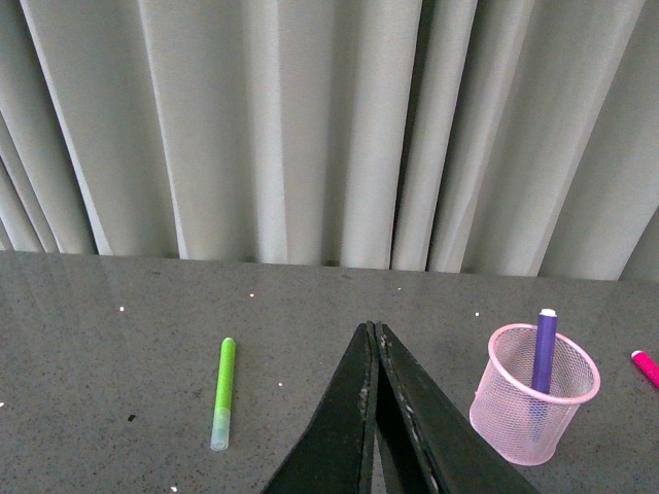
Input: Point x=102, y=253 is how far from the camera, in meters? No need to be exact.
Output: 0.64 m.
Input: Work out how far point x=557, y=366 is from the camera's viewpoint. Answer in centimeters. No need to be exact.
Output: 39 cm.
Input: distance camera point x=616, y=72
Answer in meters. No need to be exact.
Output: 0.53 m.
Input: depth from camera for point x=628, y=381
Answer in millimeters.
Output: 474 mm.
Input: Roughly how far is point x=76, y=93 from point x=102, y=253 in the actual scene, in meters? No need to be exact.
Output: 0.25 m.
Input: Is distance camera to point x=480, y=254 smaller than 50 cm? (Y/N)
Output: N.
